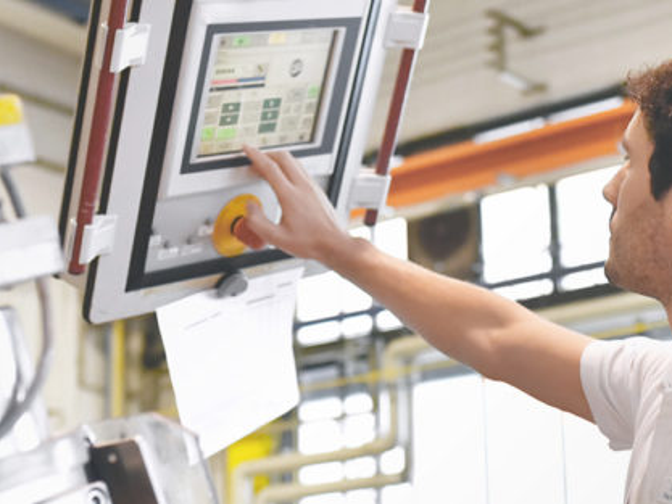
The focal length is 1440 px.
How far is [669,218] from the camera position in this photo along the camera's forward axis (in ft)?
6.18

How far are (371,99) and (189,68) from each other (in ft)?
1.19

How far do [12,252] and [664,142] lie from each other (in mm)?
1193

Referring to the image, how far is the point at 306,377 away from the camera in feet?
30.4

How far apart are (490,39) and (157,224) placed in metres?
6.98

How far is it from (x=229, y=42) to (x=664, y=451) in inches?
27.9

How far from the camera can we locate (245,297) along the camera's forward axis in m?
1.99

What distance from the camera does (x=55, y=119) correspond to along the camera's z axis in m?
9.63

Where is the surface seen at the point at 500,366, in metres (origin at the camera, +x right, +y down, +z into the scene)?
(0.25, 0.18, 2.21)

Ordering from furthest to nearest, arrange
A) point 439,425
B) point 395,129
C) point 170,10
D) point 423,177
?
point 439,425 → point 423,177 → point 395,129 → point 170,10

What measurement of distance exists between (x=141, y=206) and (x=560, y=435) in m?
6.17

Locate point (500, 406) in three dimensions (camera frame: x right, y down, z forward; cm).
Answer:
(92, 87, 803)

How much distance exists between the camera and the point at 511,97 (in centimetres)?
878

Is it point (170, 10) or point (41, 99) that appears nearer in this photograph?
point (170, 10)

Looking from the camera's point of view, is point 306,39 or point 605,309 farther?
point 605,309

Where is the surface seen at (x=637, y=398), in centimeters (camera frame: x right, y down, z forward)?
(43, 21, 203)

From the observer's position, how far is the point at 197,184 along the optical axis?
6.01 ft

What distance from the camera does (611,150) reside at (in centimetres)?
638

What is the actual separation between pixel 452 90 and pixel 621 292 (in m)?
2.21

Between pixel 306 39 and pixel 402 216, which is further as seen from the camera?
pixel 402 216

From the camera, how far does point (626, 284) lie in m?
1.95

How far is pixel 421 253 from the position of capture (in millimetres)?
8534

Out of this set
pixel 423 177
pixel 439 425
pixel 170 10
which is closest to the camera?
pixel 170 10
